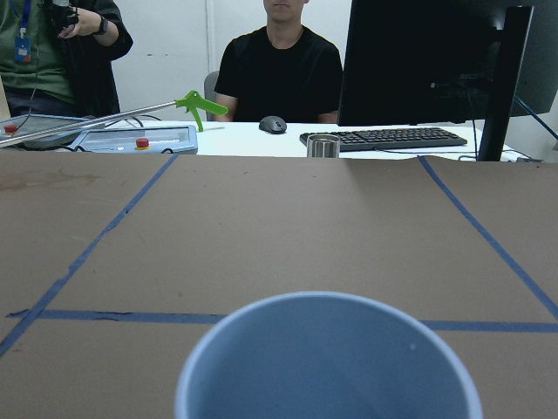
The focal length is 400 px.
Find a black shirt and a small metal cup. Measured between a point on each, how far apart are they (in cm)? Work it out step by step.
Black shirt: pixel (293, 83), depth ≈ 146.2 cm
Small metal cup: pixel (320, 144), depth ≈ 69.1 cm
Gap across the image ≈ 34.4 cm
Depth gap = 146.2 - 69.1 = 77.1 cm
Distance = √(gap across the image² + depth gap²) = √(34.4² + 77.1²) = 84.4 cm
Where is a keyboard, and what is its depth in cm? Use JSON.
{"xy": [390, 139], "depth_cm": 110.5}
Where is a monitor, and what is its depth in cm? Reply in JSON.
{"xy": [427, 61], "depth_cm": 70.7}
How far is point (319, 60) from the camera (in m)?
1.435
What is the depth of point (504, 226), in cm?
45.0
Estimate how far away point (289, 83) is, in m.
1.464
